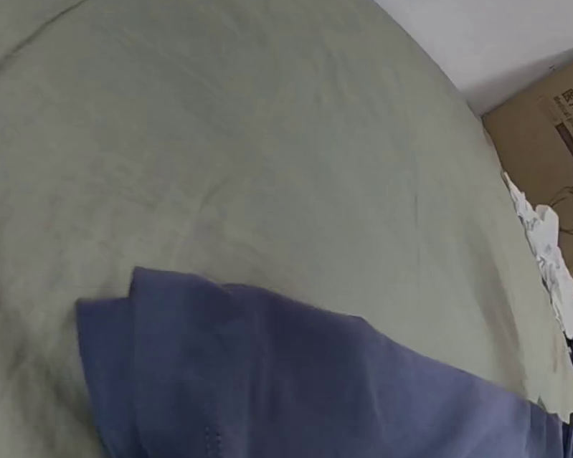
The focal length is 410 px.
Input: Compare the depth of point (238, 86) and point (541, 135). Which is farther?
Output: point (541, 135)
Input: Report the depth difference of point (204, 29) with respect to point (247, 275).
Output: about 0.083 meters
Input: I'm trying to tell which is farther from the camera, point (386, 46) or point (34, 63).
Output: point (386, 46)
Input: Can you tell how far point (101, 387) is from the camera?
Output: about 0.092 meters
